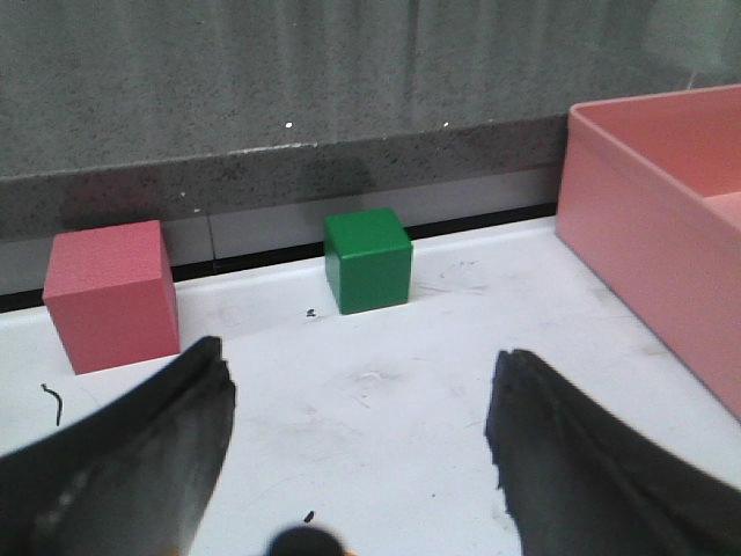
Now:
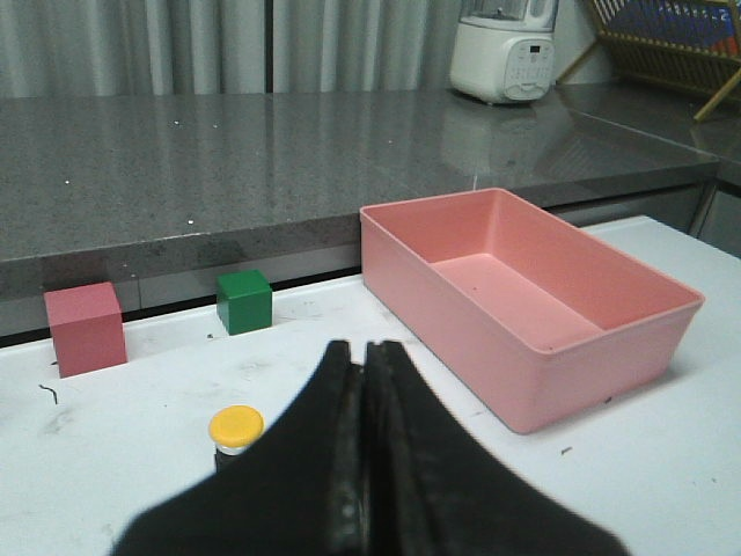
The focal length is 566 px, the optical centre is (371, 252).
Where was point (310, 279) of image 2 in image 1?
[470, 223]
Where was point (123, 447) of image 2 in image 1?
hidden
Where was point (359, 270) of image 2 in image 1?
[551, 211]
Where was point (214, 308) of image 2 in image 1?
[322, 264]
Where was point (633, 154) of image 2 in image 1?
out of view
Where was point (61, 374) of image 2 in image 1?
[76, 369]
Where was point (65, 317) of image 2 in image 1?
[71, 282]
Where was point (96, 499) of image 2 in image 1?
out of view
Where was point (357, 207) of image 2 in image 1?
[562, 106]
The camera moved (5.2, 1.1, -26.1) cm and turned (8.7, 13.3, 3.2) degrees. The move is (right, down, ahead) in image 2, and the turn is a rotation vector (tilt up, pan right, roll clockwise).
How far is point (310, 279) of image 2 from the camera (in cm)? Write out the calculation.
In image 1: (470, 223)
Lens distortion: small
Without the rotation = (470, 223) rotated by (-8.7, -13.3, -3.2) degrees = (338, 308)
Disparity in y = 308 - 279 = 29 px
Pixels from centre = 308 - 252 = 56 px
Depth = (focal length × move down - pixels from centre × move ahead) / disparity = (566 × 1.1 - 56 × (-26.1)) / 29 = (622.6 - (-1461.6)) / 29 = 2084.2 / 29 = 71.9 cm
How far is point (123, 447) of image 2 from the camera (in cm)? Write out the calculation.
In image 1: hidden, so can't triangulate
Depth by eye ≈ 47.0 cm
